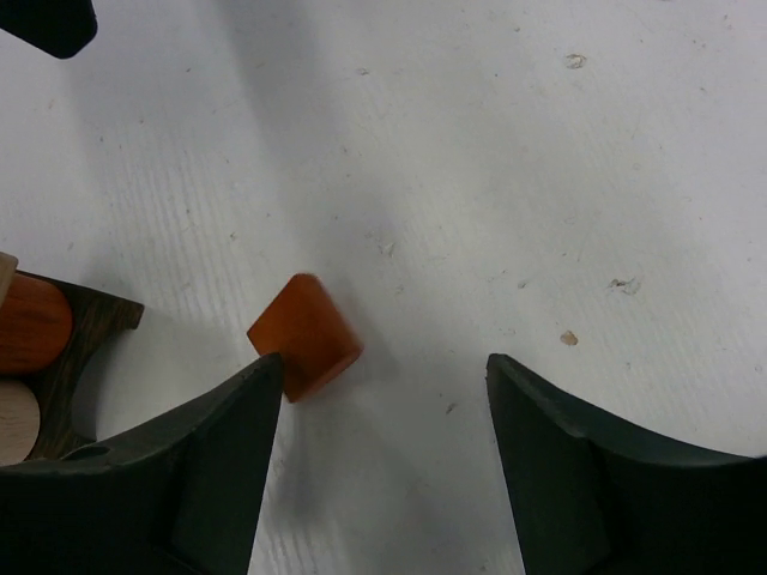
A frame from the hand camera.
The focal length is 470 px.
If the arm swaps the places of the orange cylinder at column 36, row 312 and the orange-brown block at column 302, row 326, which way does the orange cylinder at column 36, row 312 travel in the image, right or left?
right
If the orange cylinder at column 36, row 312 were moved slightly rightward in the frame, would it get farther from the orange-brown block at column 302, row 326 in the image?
no
